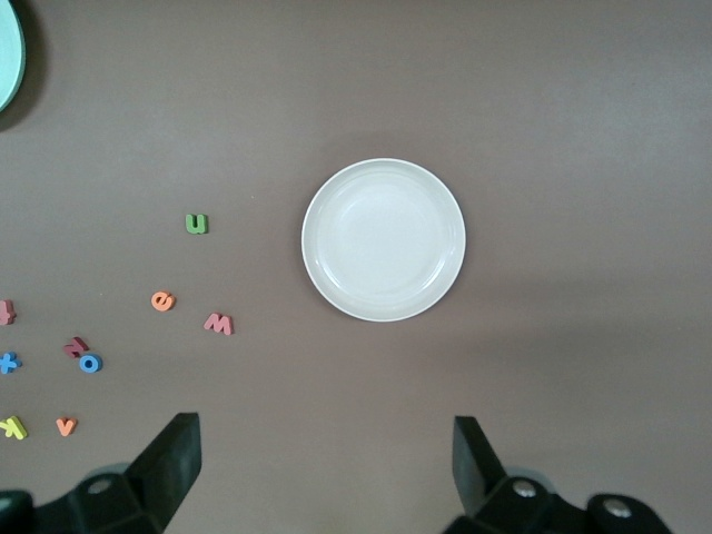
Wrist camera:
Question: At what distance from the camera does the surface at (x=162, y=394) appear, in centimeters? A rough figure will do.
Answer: The depth is 58cm.

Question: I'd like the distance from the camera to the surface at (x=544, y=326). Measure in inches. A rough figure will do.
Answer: Around 22in.

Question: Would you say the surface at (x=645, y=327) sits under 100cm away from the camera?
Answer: Yes

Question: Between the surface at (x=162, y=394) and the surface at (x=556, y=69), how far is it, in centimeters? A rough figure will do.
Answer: I get 65cm.

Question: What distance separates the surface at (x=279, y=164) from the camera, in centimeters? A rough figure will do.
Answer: 53cm or so.

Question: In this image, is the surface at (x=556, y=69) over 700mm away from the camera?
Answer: No

